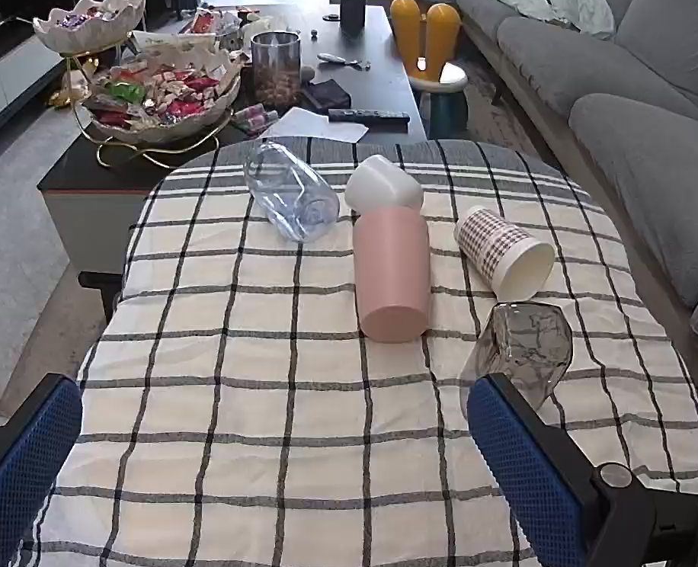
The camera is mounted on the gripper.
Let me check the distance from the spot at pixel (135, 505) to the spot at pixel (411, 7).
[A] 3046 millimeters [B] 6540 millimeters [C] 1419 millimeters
C
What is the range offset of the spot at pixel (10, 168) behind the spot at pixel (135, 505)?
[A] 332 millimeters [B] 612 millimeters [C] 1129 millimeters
C
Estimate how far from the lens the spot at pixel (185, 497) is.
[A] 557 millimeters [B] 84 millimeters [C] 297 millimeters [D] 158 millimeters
C
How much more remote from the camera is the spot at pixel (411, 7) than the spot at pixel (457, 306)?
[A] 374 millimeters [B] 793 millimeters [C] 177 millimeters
B
